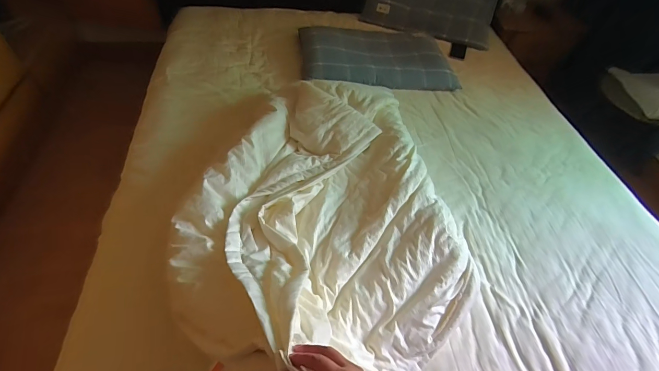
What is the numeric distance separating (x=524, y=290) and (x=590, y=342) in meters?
0.177

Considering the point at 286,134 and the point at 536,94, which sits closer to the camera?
the point at 286,134

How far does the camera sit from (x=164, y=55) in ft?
4.609

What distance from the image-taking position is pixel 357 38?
1.494 m

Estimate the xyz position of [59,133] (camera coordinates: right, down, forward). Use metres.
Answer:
(-1.282, -0.247, 1.558)

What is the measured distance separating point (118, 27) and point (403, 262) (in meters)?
1.803

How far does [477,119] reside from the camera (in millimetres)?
1353

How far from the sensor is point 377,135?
1.076 metres

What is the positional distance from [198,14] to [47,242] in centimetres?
126.6

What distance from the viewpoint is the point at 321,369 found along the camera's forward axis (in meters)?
0.371

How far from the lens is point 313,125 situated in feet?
3.492

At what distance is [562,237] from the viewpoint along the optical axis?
1.010m

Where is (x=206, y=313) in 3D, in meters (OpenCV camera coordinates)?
(-0.224, 0.231, 0.593)

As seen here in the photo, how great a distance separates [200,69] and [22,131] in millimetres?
840

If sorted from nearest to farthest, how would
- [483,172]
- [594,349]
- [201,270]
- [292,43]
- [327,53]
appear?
1. [201,270]
2. [594,349]
3. [483,172]
4. [327,53]
5. [292,43]

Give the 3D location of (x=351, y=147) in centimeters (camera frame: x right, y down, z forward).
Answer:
(7.0, -12.0, 103.5)

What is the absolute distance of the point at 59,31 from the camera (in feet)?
5.029

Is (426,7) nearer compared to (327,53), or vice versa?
(327,53)

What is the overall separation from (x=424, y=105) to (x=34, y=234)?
1776 millimetres

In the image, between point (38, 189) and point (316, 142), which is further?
point (38, 189)

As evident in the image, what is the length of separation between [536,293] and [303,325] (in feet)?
2.336

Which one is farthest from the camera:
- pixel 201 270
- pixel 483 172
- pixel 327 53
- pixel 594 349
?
pixel 327 53

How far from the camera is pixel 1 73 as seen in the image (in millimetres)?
1321
